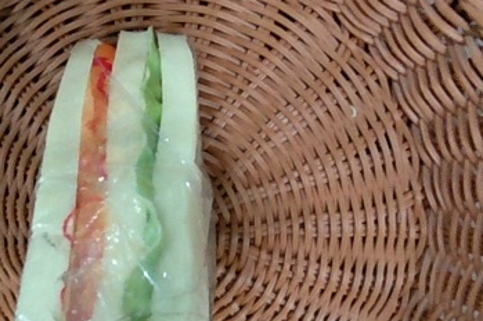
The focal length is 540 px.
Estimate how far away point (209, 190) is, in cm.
18.3
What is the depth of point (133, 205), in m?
0.156
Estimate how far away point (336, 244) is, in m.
0.221
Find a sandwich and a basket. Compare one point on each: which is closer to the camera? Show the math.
Sandwich: at (118, 287), depth ~ 14.3 cm
Basket: at (406, 105), depth ~ 20.9 cm
Compare the depths: 14.3 < 20.9
Answer: sandwich
